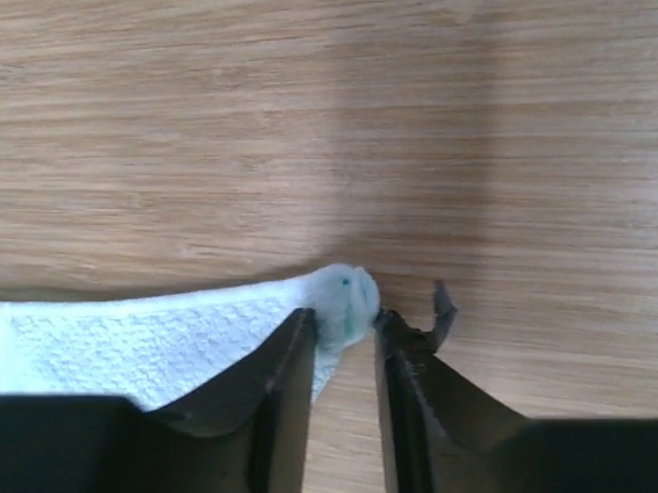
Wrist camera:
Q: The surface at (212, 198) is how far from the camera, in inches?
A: 6.1
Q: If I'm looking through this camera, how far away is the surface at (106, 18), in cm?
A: 14.4
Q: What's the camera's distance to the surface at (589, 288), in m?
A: 0.128
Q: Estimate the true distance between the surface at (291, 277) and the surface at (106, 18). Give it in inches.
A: 3.4
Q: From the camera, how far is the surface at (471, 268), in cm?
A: 13.7
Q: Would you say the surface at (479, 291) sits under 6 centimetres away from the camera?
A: no
